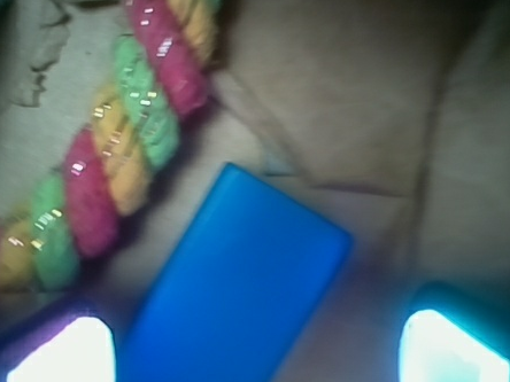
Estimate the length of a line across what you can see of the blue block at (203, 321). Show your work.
Physical size ~ 3.0 cm
Endpoints: (151, 291), (278, 366)
Size in the image = sqrt((278 - 151)**2 + (366 - 291)**2) = 147 px
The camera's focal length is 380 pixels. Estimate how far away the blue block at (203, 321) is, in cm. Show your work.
Distance from the camera = focal length * physical size / size in the image = 380 * 3.0 / 147 = 7.8 cm
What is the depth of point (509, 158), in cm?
8.7
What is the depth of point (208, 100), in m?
0.086
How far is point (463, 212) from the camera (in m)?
0.087
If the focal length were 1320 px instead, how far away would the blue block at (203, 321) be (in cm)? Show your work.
Distance from the camera = focal length * physical size / size in the image = 1320 * 3.0 / 147 = 26.9 cm
